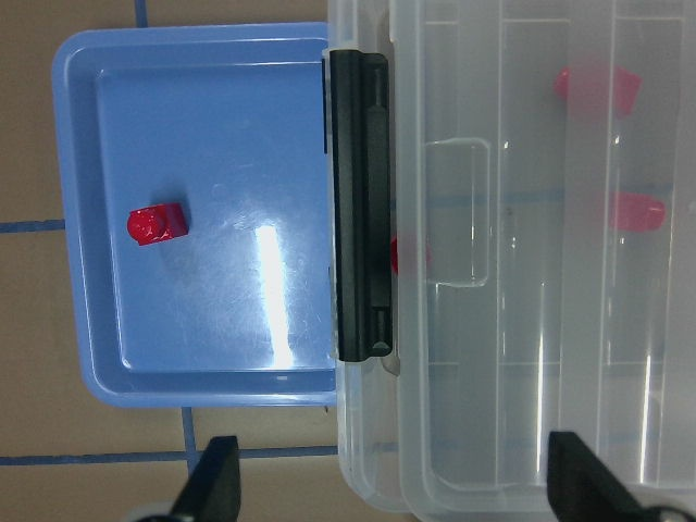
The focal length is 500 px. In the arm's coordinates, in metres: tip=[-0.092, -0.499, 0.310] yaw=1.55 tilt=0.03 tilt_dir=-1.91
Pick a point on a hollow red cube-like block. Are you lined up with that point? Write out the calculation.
Hollow red cube-like block: at (156, 223)
Where the gripper would land: (379, 336)
Error right in the picture: about -0.182 m
Error up in the picture: about 0.066 m
Picture right, in the arm's axes = (cos(yaw), sin(yaw)) = (cos(1.55), sin(1.55)) = (0.021, 1.000)
Picture up, in the arm's axes = (-sin(yaw), cos(yaw)) = (-1.000, 0.021)
Move = error right * picture right + error up * picture up = -0.182 * (0.021, 1.000) + 0.066 * (-1.000, 0.021) = (-0.070, -0.181) m
Target = tip + move = (-0.092, -0.499) + (-0.070, -0.181) = (-0.162, -0.680) m
Length of the move = sqrt((-0.070)^2 + (-0.181)^2) = 0.194 m
Lined up (within 0.02 m)? 0.194 >= 0.02, so no
